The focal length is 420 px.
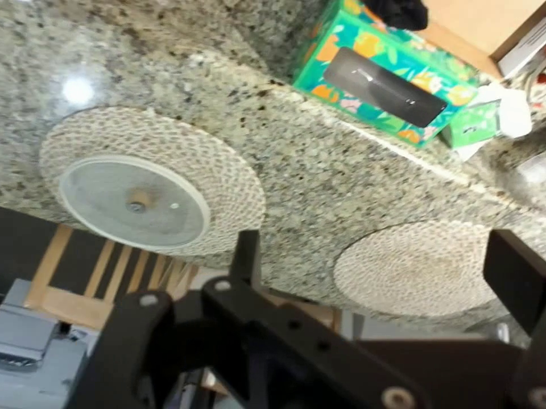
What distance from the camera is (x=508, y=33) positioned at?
564 mm

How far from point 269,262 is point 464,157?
0.44 metres

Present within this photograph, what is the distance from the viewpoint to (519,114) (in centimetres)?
65.3

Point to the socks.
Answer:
[400, 13]

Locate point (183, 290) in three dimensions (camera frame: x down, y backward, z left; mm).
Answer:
(232, -1136, 238)

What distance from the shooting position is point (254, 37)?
2.013ft

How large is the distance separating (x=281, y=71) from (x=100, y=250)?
2.51 meters

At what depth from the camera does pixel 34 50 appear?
1.779 feet

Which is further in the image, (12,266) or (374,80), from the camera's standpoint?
(12,266)

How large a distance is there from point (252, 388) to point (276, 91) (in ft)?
1.62

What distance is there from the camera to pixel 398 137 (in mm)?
615

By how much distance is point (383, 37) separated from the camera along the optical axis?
0.51 m

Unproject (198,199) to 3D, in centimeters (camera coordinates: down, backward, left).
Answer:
(-0.9, -68.2, 12.0)

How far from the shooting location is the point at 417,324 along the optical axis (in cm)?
106.3

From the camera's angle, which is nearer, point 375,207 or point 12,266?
point 375,207

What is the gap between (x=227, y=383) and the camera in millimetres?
111

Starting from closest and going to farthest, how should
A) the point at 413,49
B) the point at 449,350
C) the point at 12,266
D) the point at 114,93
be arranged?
the point at 449,350 → the point at 413,49 → the point at 114,93 → the point at 12,266

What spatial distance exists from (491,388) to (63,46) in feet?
1.94
